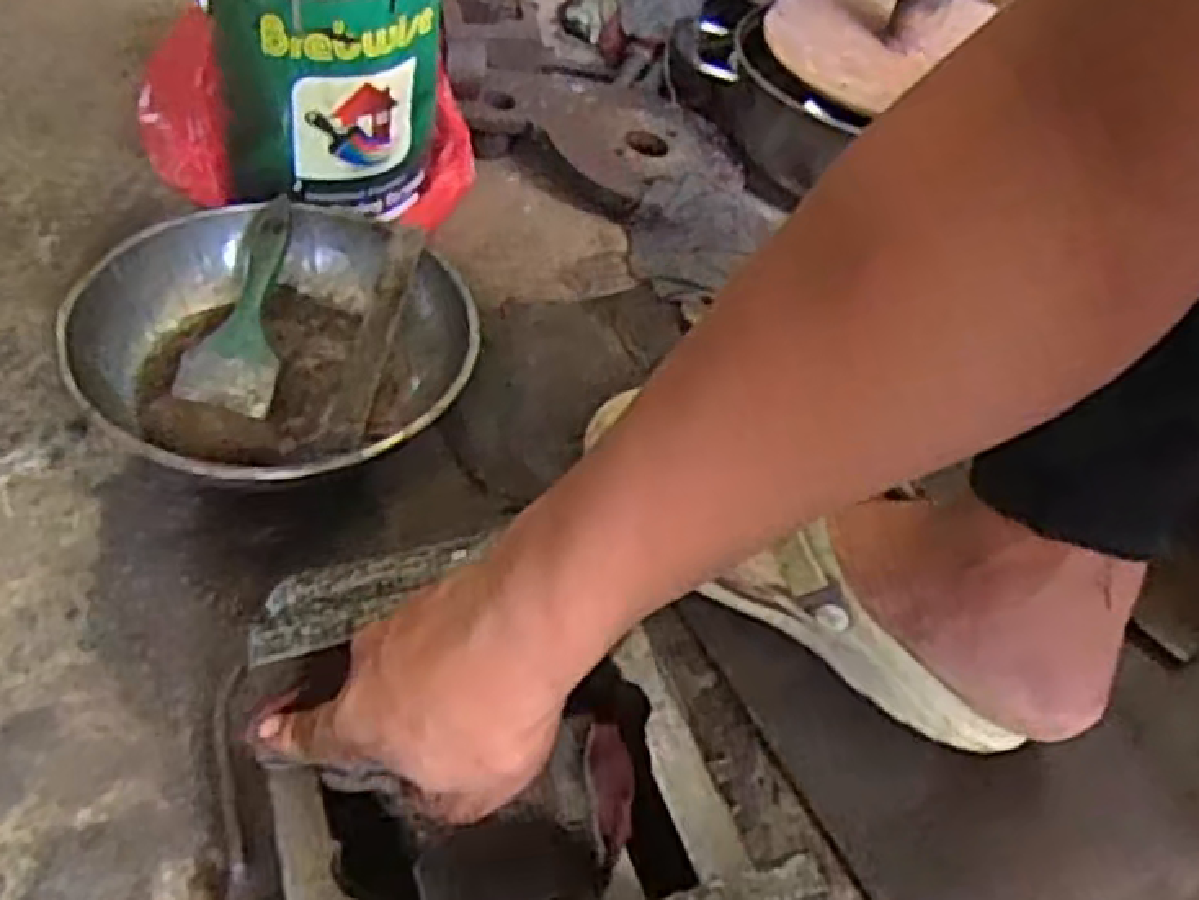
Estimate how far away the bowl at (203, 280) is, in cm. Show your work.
Opposite edges: (56, 344), (482, 344)
Actual span ≈ 27.4 cm
Span in pixels = 482 − 56 = 426 px
Focal length ≈ 1070 px
Distance = focal length × actual span ÷ span in pixels = 1070 × 27.4 ÷ 426 = 68.8 cm
